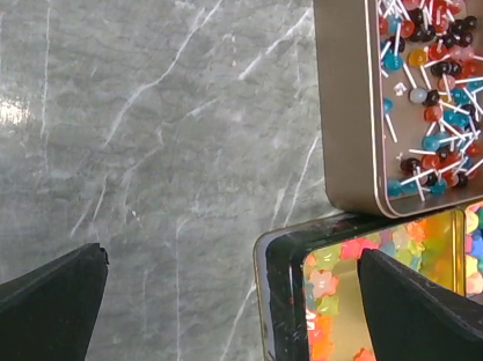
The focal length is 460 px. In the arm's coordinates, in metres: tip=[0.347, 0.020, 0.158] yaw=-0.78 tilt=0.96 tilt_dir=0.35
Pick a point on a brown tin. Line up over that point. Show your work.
Brown tin: pixel (360, 154)
Going straight down, the gripper lands at: (116, 220)
Error right in the picture ≈ 0.160 m
Error up in the picture ≈ 0.044 m
Picture right, in the arm's axes = (cos(yaw), sin(yaw)) = (cos(-0.78), sin(-0.78)) = (0.711, -0.703)
Picture up, in the arm's axes = (-sin(yaw), cos(yaw)) = (0.703, 0.711)
Move = error right × picture right + error up × picture up = 0.160 × (0.711, -0.703) + 0.044 × (0.703, 0.711) = (0.145, -0.081) m
Goal = tip + move = (0.347, 0.020) + (0.145, -0.081) = (0.492, -0.061) m
Distance to move = √(0.145² + (-0.081)²) = 0.166 m
Lined up to begin with (within 0.02 m)? 0.166 ≥ 0.02, so no
